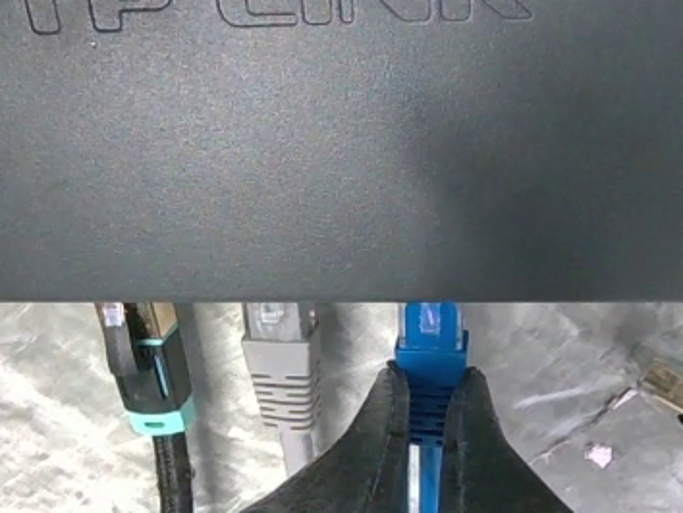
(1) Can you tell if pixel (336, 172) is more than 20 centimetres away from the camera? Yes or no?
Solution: No
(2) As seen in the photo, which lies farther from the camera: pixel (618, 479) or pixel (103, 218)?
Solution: pixel (618, 479)
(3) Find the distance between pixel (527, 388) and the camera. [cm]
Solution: 15.5
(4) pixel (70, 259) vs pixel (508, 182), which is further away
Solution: pixel (70, 259)
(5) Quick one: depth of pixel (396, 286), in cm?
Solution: 12.5
